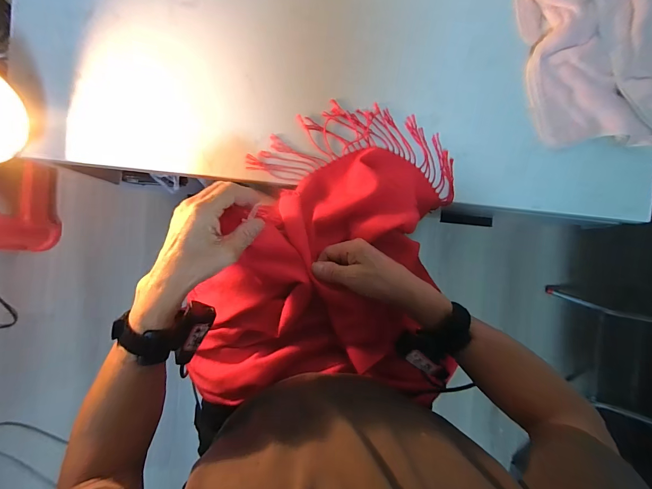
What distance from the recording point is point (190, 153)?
0.450 m

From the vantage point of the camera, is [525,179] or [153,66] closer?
[153,66]

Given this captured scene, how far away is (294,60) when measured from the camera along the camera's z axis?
46.5 cm

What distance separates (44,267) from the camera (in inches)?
31.56

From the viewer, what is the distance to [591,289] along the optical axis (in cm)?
109.6

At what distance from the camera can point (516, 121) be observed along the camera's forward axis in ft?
1.750

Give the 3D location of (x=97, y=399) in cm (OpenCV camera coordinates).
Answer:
(-22.0, 14.9, 31.5)

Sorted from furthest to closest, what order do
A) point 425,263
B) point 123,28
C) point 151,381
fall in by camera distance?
1. point 425,263
2. point 123,28
3. point 151,381

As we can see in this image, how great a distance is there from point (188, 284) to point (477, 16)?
571 millimetres

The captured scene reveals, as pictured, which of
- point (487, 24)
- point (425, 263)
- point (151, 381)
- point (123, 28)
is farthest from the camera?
point (425, 263)

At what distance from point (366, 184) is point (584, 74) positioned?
390mm

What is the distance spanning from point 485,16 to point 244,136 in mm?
417

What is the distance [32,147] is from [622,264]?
1.431 meters

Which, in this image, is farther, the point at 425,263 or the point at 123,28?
the point at 425,263

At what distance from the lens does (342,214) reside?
1.439ft

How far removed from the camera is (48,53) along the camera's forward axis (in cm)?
41.0

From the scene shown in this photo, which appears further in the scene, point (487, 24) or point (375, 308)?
point (487, 24)

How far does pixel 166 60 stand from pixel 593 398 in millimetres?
1367

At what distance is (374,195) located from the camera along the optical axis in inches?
17.39

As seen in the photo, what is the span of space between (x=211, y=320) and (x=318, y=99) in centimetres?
33.5

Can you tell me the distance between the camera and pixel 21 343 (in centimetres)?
80.2

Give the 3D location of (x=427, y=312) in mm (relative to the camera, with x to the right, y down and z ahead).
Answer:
(115, 77, 370)

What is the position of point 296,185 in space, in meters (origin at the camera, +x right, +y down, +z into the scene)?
(-0.043, -0.086, 0.475)
